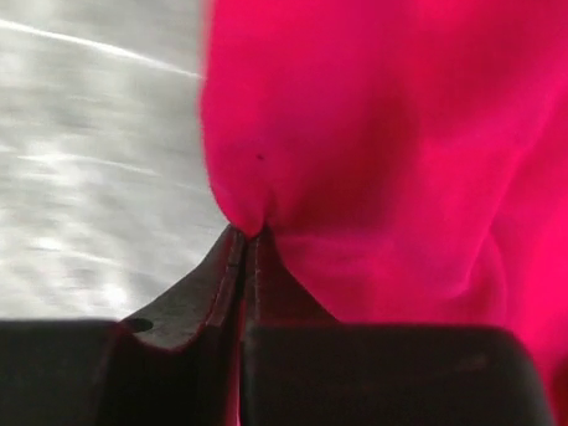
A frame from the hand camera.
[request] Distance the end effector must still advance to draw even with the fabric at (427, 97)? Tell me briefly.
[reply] 0.8 cm ahead.
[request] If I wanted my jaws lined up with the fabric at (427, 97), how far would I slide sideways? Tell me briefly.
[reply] It's 4.4 cm to the right.
